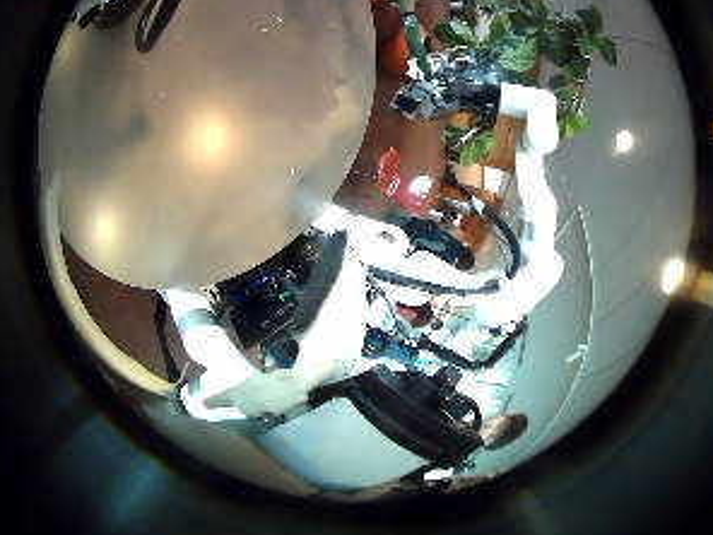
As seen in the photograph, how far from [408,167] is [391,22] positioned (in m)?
2.285

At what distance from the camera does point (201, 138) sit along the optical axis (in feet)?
0.586

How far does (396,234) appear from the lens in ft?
1.636

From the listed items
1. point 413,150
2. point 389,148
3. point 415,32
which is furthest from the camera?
point 413,150

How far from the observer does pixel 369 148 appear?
1635 millimetres

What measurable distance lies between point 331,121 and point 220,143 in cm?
27.5

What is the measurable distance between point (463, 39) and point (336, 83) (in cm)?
79.9

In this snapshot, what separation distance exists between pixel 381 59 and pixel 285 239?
76.39 inches

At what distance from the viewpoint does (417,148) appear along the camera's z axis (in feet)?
8.655

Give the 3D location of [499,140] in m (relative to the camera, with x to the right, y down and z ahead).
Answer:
(4.926, -3.517, 3.978)

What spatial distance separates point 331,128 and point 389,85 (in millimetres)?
1906

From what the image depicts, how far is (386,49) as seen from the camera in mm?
799

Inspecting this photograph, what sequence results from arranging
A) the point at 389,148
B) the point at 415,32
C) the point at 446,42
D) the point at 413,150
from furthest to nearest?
1. the point at 413,150
2. the point at 389,148
3. the point at 446,42
4. the point at 415,32

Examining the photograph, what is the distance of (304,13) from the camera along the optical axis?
0.099 m

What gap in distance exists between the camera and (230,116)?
0.611ft

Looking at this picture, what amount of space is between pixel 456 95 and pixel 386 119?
1886 mm

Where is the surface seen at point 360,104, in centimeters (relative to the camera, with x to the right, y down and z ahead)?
(0.7, -45.0, 37.5)

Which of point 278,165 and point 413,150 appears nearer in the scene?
point 278,165

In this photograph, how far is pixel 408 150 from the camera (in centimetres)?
241.0

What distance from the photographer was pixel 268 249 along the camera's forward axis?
427 millimetres

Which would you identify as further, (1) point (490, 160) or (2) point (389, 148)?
(1) point (490, 160)

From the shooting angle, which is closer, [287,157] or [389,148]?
[287,157]

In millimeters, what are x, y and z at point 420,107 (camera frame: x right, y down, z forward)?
(137, -308, 255)
